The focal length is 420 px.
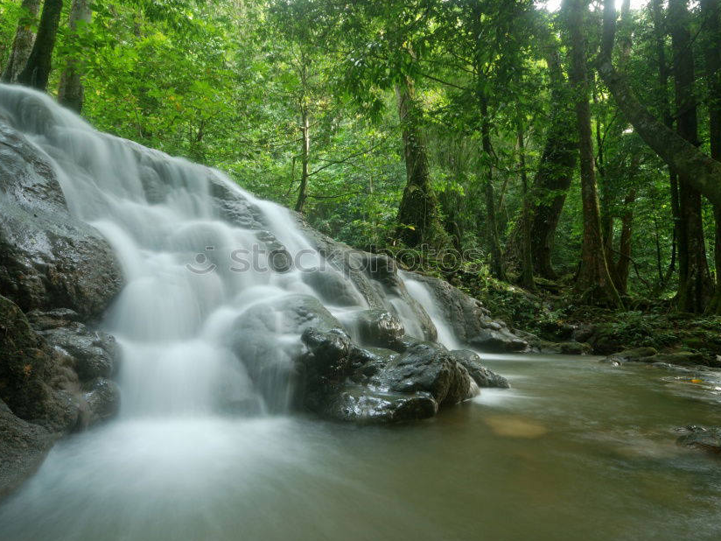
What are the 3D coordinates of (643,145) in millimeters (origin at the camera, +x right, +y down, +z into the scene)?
(6131, -2727, 9521)

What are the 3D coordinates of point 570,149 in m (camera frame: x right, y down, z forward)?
(6.08, -3.54, 12.59)

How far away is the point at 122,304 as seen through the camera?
421cm

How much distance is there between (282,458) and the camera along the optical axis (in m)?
2.98

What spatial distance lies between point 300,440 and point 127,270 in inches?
111

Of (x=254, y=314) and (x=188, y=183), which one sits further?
(x=188, y=183)

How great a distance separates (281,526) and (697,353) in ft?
24.3

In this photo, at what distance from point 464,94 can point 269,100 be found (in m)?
7.04

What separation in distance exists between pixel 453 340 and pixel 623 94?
221 inches

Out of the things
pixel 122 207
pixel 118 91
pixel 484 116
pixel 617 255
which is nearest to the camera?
pixel 122 207

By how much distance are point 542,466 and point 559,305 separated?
9113 mm

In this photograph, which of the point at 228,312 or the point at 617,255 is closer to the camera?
the point at 228,312

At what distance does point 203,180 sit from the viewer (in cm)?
817

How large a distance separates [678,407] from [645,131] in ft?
9.07

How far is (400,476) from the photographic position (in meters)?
2.65

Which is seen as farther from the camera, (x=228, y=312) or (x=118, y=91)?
(x=118, y=91)

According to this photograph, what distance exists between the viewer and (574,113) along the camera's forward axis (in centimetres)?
1000

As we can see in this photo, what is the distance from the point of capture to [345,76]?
5.56 meters

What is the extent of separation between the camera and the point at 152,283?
14.8ft

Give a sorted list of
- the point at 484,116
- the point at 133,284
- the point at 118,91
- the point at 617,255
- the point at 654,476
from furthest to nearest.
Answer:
the point at 617,255 > the point at 118,91 > the point at 484,116 > the point at 133,284 > the point at 654,476

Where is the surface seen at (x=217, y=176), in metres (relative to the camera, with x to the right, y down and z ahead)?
(-3.06, -2.00, 8.71)

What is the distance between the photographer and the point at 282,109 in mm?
12240

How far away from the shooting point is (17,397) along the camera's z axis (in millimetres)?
2559
